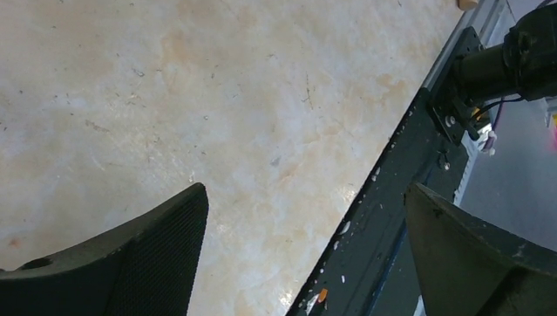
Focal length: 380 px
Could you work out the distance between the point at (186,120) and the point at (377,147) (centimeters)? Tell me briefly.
The straight-line distance between the point at (186,120) and the point at (377,147) is 18.8 centimeters.

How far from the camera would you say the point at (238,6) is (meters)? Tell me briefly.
From where the picture was taken, the point at (238,6) is about 0.266 meters away.

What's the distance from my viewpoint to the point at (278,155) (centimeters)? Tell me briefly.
The point at (278,155) has a depth from the camera of 27.2 centimeters.

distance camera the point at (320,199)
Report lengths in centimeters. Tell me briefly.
Measured from the camera, the point at (320,199) is 29.3 centimeters away.

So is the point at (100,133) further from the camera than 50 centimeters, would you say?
no

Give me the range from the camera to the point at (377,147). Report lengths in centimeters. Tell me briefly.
From where the picture was taken, the point at (377,147) is about 34.7 centimeters away.

